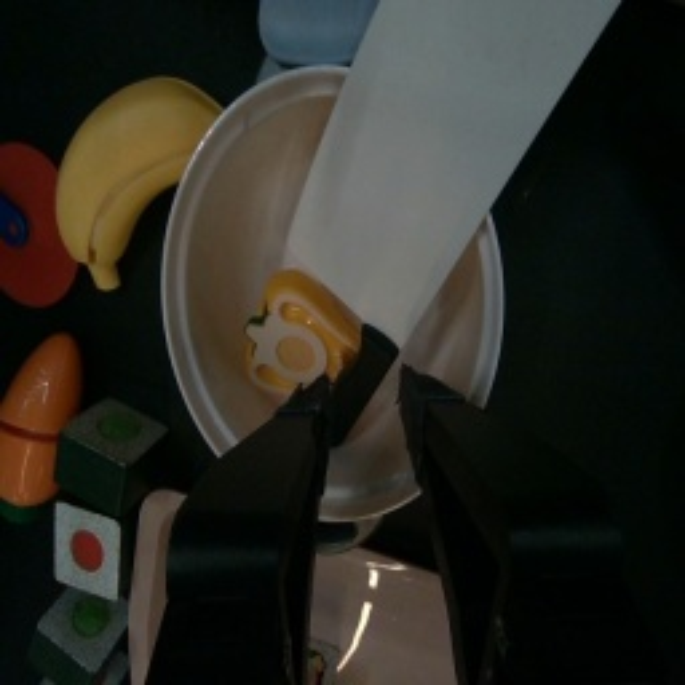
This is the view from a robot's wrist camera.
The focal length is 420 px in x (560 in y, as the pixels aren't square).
Determine the additional camera distance of the surface at (89, 611) over the surface at (62, 469). Report lengths in centimetres. Format: JSON
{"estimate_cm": 4.2}
Determine the additional camera distance of the surface at (392, 383) over the white bowl at (231, 191). Report lengths in centimetres. Format: JSON
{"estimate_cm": 3.6}
Determine the additional camera distance of the surface at (351, 156) over the surface at (528, 523). Report lengths in centimetres. Format: JSON
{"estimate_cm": 6.3}
